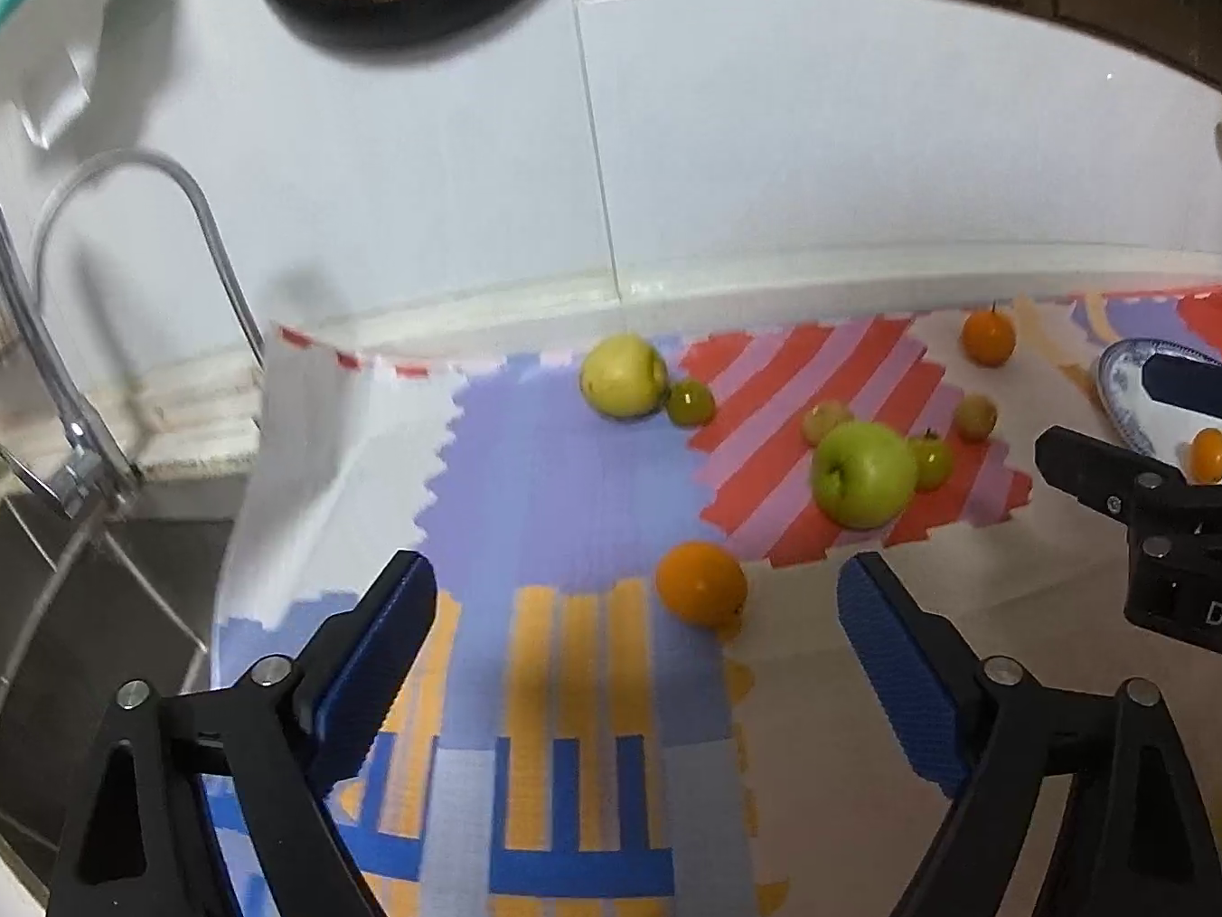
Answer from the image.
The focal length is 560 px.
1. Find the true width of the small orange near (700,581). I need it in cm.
3.7
